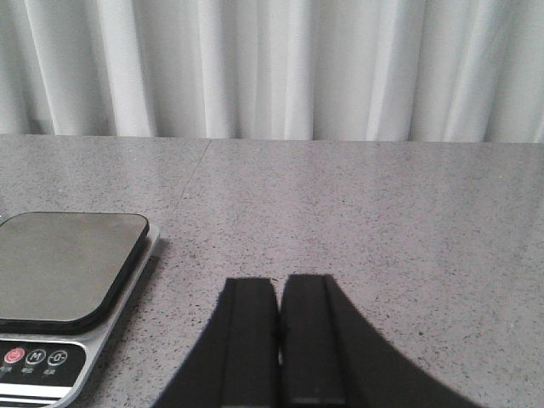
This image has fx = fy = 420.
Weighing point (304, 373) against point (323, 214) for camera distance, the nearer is point (304, 373).
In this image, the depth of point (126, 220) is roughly 0.397 metres.
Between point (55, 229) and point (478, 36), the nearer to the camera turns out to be point (55, 229).
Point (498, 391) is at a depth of 0.279 metres.
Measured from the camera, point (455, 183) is 0.553 metres away.
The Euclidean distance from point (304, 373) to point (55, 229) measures 0.368 metres.
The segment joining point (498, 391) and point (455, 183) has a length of 0.323 metres.
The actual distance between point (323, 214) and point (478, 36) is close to 0.373 metres.
